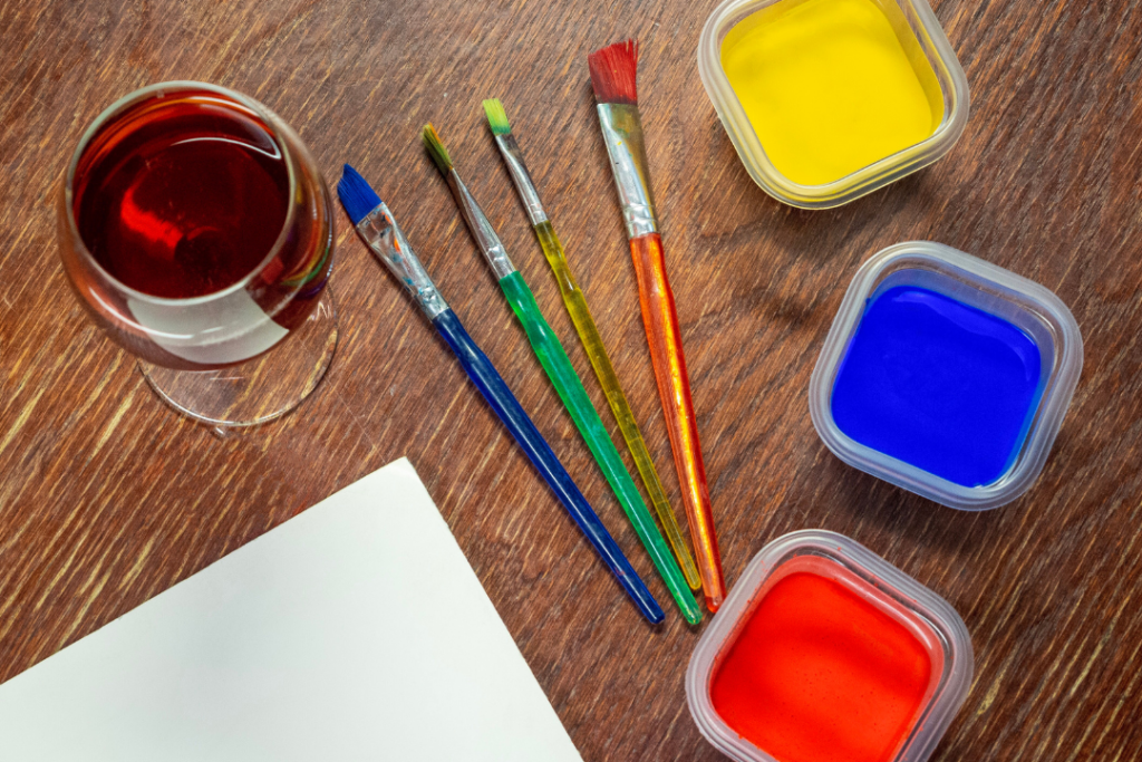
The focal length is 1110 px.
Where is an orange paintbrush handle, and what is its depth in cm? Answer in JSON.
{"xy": [678, 408], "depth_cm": 34.0}
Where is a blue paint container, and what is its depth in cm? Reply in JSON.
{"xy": [947, 375], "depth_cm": 33.9}
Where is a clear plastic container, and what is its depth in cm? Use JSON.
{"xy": [978, 296], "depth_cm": 34.6}
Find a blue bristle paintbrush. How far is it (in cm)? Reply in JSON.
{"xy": [484, 374], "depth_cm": 33.5}
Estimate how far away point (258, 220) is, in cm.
28.3
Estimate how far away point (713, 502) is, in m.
0.345
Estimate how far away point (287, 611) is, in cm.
33.1
